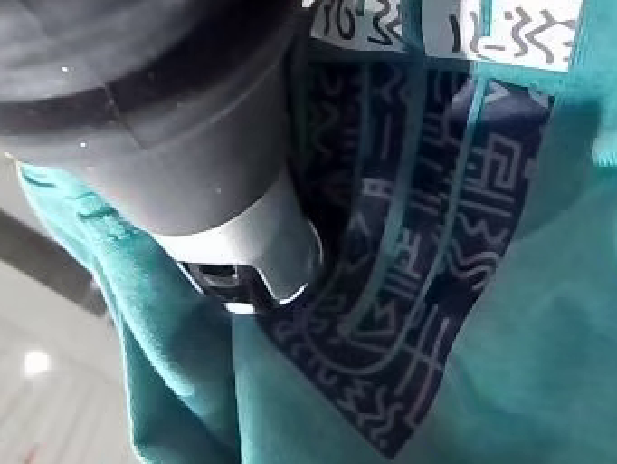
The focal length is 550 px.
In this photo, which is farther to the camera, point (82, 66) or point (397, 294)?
point (397, 294)

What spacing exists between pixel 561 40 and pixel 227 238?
0.166 ft

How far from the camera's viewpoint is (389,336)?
0.095m

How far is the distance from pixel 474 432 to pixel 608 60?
0.196ft

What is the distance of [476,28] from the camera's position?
0.074 meters

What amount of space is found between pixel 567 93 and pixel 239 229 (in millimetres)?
48

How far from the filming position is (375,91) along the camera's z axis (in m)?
0.086

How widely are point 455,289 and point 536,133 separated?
0.028 meters

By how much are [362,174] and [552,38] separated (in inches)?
1.36

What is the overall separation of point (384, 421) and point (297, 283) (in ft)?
0.089

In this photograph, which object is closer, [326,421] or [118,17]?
[118,17]

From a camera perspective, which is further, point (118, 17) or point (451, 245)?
point (451, 245)

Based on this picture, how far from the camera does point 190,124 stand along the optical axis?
0.177ft

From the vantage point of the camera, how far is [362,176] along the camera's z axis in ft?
0.303

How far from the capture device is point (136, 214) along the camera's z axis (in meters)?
0.064

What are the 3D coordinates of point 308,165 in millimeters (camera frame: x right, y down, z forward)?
(0, -12, 95)

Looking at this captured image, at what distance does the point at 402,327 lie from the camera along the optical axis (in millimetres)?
95

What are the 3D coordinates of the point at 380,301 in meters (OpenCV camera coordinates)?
(0.012, 0.011, 0.095)

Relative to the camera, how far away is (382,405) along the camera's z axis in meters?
0.095

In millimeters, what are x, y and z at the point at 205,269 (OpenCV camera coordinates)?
(-16, 5, 81)

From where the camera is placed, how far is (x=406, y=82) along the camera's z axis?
3.29 inches
